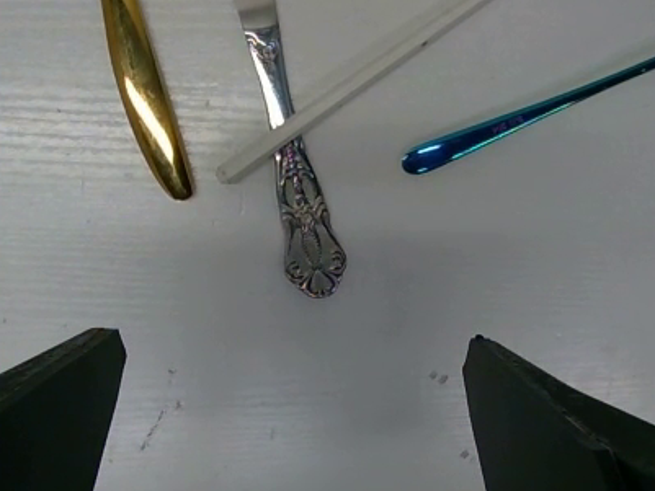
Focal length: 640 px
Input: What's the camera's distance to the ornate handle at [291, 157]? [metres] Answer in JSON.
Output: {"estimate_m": 0.264}
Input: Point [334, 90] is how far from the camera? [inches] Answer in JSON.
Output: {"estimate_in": 10.3}
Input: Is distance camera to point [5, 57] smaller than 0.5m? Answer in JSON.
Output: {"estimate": true}
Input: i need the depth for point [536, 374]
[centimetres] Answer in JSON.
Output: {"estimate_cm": 11.2}
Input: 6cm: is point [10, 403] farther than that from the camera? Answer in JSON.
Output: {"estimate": true}
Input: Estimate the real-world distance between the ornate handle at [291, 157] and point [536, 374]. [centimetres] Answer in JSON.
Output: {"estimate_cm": 17.1}
